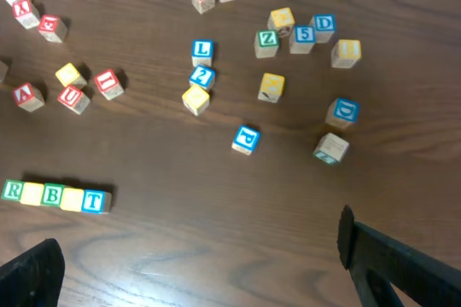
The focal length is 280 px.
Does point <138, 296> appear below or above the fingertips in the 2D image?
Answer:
In the 2D image, point <138, 296> is below the fingertips.
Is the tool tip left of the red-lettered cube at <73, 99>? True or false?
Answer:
false
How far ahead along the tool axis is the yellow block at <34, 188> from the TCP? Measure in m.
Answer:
Only counting the approach direction, the yellow block at <34, 188> is forward of the fingertip plane by 0.26 meters.
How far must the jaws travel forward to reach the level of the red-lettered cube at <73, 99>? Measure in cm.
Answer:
The approach-axis offset between the TCP and the red-lettered cube at <73, 99> is 34 centimeters.
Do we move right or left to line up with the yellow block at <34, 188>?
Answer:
To grasp the yellow block at <34, 188>, the jaws have to slide left.
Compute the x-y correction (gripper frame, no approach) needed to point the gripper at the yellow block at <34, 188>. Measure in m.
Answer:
To center the yellow block at <34, 188> on the tool axis, the gripper moves 0.23 meters to the left and 0.14 meters down.
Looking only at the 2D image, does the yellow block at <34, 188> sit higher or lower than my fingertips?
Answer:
The yellow block at <34, 188> is higher in the 2D image.
